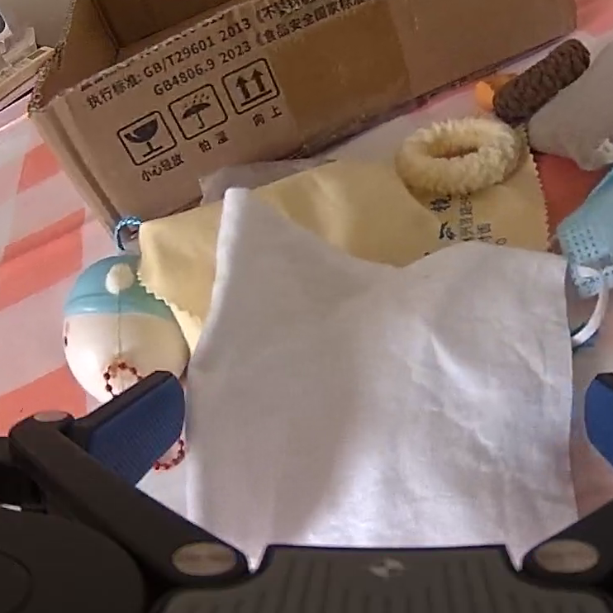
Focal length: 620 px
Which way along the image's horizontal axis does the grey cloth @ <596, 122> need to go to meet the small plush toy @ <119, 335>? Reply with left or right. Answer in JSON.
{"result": "left"}

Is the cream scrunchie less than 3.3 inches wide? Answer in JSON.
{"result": true}

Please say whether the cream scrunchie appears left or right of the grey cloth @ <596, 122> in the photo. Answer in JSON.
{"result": "left"}

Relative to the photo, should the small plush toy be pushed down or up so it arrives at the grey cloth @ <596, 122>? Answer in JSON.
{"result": "up"}

